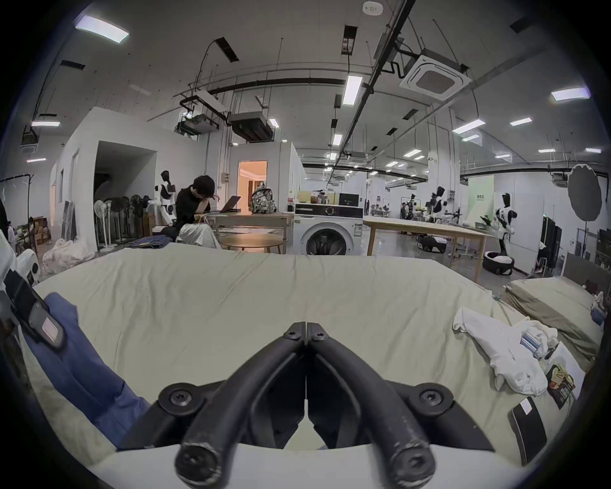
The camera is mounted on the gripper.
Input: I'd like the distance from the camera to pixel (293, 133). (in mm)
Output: 7417 mm
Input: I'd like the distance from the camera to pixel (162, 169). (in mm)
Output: 3719 mm
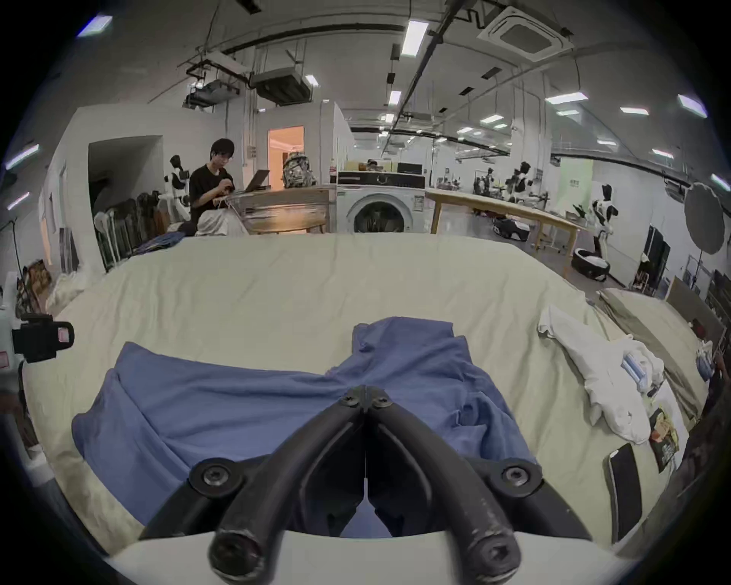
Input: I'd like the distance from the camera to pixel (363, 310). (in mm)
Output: 418 mm
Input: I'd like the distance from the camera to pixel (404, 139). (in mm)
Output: 6427 mm
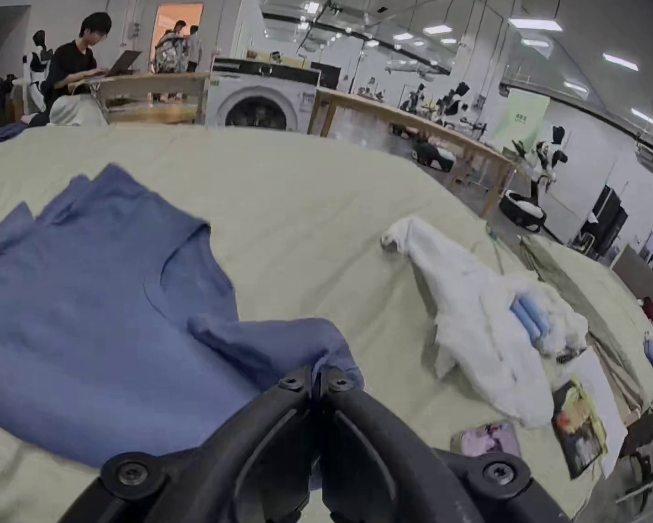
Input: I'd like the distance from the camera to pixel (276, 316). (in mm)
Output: 260 mm
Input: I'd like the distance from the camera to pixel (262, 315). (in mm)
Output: 255 mm
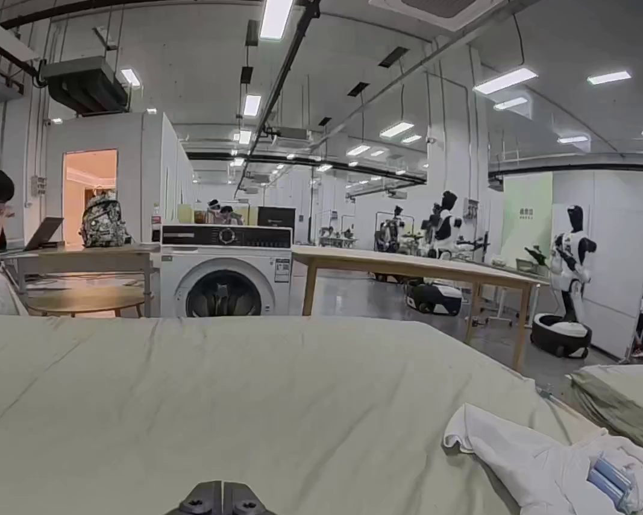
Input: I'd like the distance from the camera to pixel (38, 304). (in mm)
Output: 1345 mm
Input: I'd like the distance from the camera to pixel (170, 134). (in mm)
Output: 6500 mm
